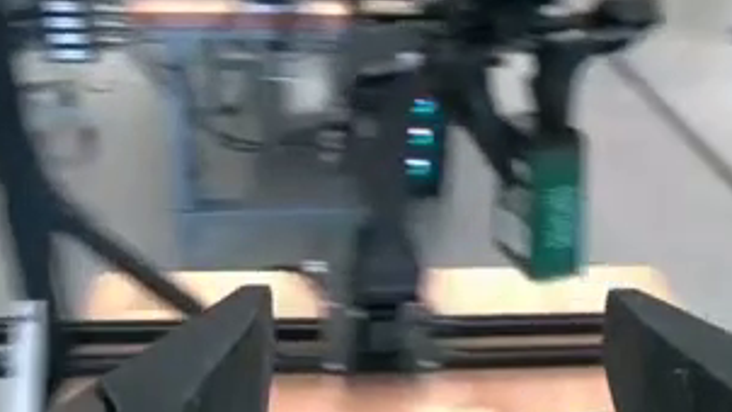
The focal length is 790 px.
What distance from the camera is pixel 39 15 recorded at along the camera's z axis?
201.4 centimetres

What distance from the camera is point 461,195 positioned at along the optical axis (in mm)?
2880

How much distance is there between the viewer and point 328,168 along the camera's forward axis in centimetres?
255.5

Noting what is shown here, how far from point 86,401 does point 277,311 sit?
922 mm

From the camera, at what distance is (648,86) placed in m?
3.856

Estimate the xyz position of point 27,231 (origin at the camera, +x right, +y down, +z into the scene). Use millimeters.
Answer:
(-332, 25, 776)

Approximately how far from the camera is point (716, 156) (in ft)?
10.690

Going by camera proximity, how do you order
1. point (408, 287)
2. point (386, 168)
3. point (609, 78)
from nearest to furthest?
point (386, 168) → point (408, 287) → point (609, 78)

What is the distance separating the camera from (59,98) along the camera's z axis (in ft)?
10.583

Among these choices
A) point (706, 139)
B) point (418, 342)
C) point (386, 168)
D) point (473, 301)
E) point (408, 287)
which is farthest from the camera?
point (706, 139)

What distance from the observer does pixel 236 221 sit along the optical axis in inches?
91.13

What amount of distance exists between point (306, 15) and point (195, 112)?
1.371 feet

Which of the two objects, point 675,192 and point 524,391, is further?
point 675,192

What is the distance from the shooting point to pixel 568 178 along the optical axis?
43.4 cm

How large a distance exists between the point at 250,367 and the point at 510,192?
0.364 meters

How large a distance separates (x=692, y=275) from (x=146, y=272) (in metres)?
2.149

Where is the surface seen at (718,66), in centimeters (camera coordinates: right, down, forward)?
(185.6, -73.5, 409.6)

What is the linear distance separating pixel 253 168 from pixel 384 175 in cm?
180.3

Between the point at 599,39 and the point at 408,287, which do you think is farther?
the point at 408,287

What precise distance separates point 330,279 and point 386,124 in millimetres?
322

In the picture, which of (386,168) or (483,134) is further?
(386,168)

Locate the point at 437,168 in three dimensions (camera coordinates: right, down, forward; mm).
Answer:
(260, -138, 2857)

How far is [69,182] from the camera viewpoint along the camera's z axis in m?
2.793
